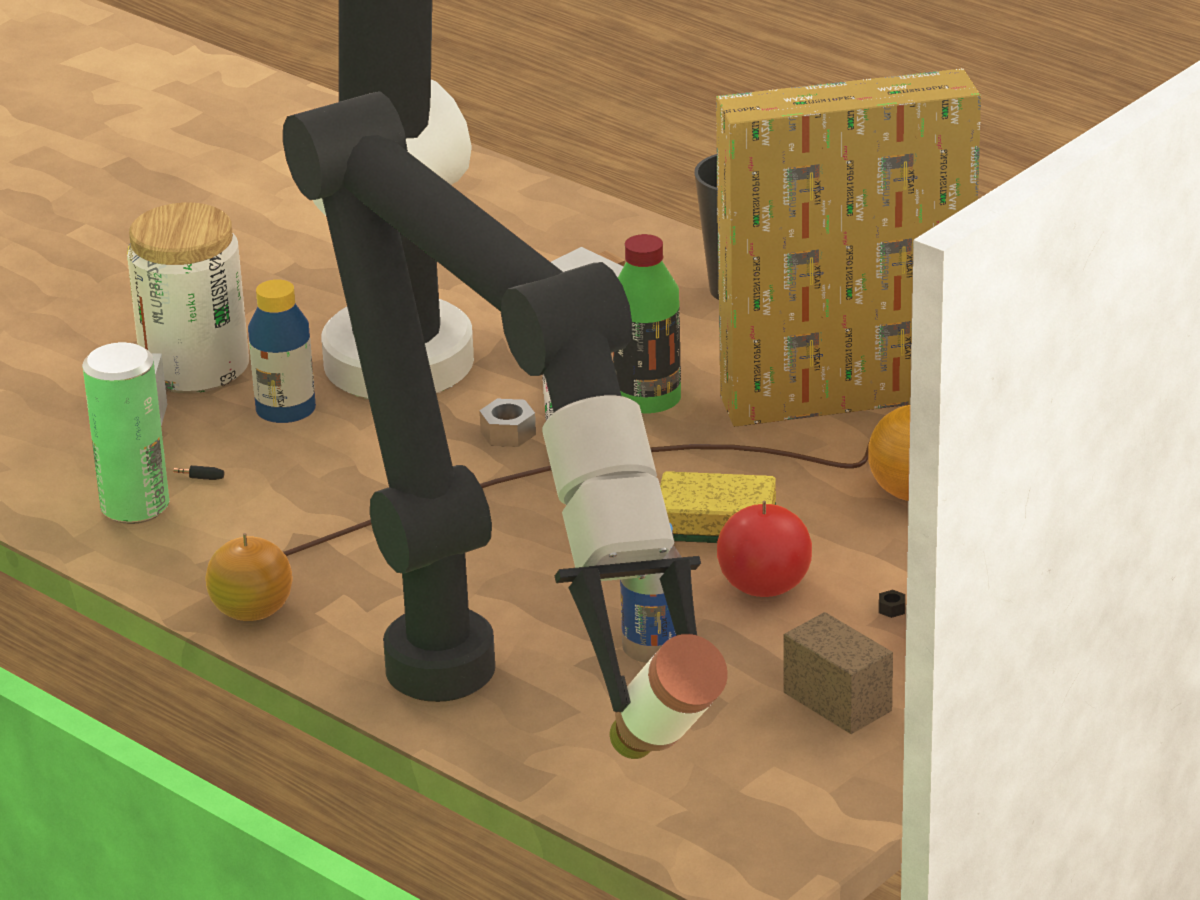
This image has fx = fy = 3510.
the can at (126, 432) depth estimate ... 2.6 m
nearest pick (the point at (262, 127), the nut at (892, 603)) ... the nut at (892, 603)
depth of the point at (772, 238) ... 2.7 m
d(the point at (446, 170), the bottle at (652, 328)) ... 0.2 m
distance from camera to the sponge at (710, 501) ... 2.6 m
closer to viewer the point at (398, 150) vs the bottle at (652, 328) ... the point at (398, 150)
the point at (445, 505) camera depth ... 2.4 m
